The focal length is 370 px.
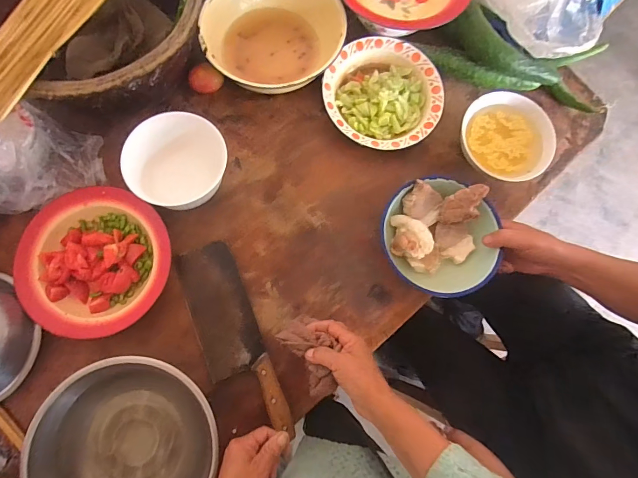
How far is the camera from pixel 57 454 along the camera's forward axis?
18.22 inches

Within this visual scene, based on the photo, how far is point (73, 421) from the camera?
0.474m

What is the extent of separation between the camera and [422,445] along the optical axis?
1.270 feet

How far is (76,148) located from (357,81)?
18.91 inches

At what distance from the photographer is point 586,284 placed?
60.9 centimetres

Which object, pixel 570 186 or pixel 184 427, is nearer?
pixel 184 427

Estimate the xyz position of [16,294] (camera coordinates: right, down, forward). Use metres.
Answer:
(-0.425, 0.078, 0.481)

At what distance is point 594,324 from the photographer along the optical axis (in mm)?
780

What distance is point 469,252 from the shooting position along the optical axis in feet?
1.989

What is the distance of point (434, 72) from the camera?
681 mm

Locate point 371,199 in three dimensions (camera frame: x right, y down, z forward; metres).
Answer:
(0.088, -0.070, 0.659)

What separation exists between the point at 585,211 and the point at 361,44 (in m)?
1.265

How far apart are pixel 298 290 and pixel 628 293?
50.2cm

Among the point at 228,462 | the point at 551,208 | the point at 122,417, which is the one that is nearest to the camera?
the point at 228,462

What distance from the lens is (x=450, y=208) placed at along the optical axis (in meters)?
0.589

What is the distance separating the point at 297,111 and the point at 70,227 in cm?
42.0

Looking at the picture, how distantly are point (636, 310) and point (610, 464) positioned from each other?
0.231 m

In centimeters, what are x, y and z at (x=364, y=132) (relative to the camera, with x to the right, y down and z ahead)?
(7.7, -18.5, 65.6)

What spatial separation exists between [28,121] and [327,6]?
0.519 meters

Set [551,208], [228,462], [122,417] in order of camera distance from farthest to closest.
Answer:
[551,208]
[122,417]
[228,462]

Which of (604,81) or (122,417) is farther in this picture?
(604,81)

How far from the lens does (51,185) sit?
50.4cm

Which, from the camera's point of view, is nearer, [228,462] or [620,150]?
[228,462]
